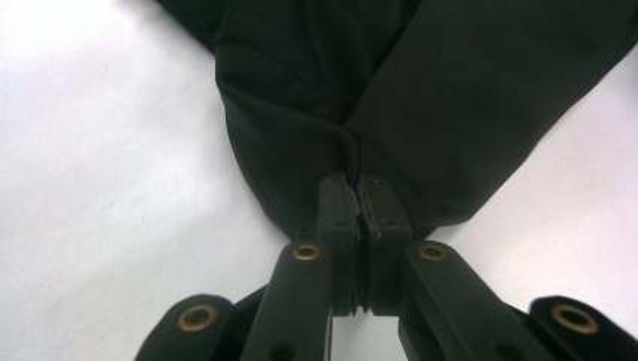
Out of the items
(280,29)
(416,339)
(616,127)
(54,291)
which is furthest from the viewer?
(616,127)

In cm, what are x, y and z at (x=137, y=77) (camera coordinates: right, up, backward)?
(-7.2, 4.1, -12.9)

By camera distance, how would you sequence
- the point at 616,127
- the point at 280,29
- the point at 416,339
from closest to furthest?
1. the point at 416,339
2. the point at 280,29
3. the point at 616,127

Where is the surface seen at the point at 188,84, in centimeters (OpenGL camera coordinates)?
(-5.4, 4.0, -13.4)

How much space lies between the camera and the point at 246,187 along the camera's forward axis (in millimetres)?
111

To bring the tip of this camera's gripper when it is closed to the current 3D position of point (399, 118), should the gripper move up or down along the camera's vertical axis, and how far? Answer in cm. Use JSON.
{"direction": "up", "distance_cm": 3.5}

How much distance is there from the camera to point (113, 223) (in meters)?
0.106

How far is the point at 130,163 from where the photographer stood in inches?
4.53

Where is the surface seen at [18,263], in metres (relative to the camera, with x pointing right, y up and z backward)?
(-0.088, -0.024, -0.095)

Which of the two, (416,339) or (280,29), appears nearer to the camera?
(416,339)

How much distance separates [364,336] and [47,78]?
148 mm

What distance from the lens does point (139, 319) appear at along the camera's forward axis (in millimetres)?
98

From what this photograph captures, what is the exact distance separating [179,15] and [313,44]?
61 mm

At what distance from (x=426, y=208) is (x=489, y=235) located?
0.043 metres

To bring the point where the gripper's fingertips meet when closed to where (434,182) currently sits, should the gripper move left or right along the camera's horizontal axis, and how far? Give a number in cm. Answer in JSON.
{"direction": "right", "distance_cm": 3.9}

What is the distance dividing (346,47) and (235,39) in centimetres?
4.4

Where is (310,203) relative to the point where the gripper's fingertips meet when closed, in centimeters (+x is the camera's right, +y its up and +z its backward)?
(-1.2, 0.0, 1.2)

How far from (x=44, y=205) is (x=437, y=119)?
0.514ft

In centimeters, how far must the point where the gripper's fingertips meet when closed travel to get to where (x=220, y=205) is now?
4.6

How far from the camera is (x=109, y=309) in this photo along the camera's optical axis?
97mm

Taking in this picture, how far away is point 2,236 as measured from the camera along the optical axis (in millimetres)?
96

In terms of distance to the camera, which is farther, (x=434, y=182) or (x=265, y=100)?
(x=434, y=182)

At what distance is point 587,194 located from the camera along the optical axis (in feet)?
0.593

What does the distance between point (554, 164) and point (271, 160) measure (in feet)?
0.548

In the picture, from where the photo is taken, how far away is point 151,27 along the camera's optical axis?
139mm

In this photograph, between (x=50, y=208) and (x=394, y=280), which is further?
(x=50, y=208)

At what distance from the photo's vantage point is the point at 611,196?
0.186 meters
